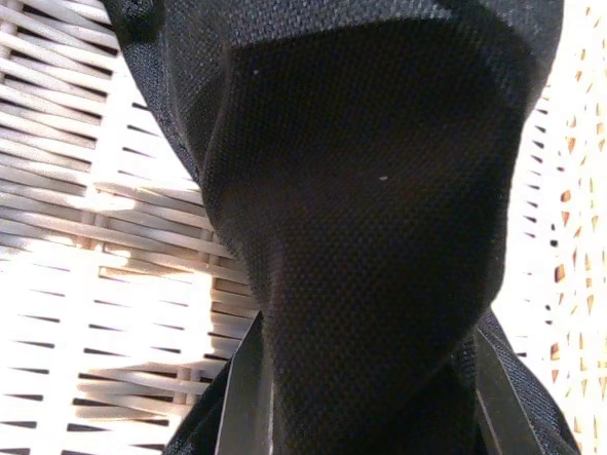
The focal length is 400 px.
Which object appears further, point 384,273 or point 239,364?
point 239,364

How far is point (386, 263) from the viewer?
6.7 cm

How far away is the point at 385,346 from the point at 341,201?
0.026 m

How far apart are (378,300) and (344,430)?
0.084 ft

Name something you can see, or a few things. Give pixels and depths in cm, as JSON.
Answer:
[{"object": "black garment", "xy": [375, 216], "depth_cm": 6.8}]

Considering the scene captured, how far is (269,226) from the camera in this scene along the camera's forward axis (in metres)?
0.076

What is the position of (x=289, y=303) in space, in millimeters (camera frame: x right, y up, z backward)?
(-3, -14, -73)

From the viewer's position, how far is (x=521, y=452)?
0.271 feet

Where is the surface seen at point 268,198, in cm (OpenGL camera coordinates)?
(-0.7, 0.5, -7.6)

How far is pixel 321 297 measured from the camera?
0.232 feet

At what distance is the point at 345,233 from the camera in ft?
0.226

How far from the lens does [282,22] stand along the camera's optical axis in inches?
2.53

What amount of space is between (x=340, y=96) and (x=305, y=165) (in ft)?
0.045

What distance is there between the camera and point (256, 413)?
3.48 inches

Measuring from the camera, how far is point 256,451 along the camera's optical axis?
0.081m
